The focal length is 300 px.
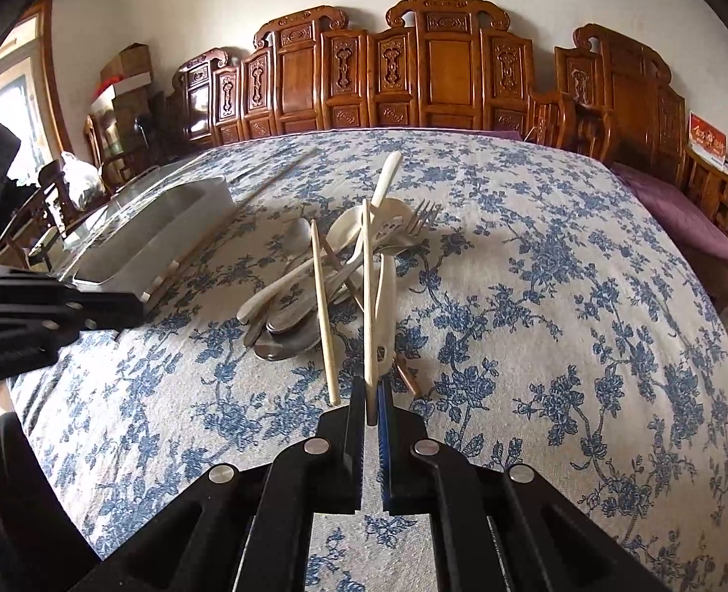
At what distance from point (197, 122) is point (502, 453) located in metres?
2.09

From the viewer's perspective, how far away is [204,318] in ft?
0.74

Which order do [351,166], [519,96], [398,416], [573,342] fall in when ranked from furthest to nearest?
[519,96], [351,166], [573,342], [398,416]

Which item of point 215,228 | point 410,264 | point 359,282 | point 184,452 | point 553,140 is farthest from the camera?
point 553,140

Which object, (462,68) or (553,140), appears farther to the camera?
(462,68)

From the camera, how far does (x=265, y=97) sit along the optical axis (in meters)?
1.27

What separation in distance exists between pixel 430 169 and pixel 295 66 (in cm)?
126.7

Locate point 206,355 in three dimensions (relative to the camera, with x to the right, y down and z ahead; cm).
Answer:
(-11.4, 4.1, 19.6)

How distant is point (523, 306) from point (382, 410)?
15.2 cm

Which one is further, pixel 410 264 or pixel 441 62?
pixel 441 62

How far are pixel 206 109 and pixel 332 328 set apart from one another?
1899 mm

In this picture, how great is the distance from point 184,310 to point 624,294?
38.9cm

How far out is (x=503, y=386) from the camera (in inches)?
6.13

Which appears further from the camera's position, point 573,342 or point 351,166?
point 351,166

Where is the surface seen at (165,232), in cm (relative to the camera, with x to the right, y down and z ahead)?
(-19.4, -6.5, 24.7)

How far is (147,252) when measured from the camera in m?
0.23

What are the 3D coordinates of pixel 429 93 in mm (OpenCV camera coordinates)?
(269, -856, 1051)

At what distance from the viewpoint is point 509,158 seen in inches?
17.70

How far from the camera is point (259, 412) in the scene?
0.525 feet

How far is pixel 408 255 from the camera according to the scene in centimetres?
25.6

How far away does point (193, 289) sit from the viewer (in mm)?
258

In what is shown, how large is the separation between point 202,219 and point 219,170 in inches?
14.05

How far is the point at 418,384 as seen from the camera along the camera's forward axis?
0.16 metres
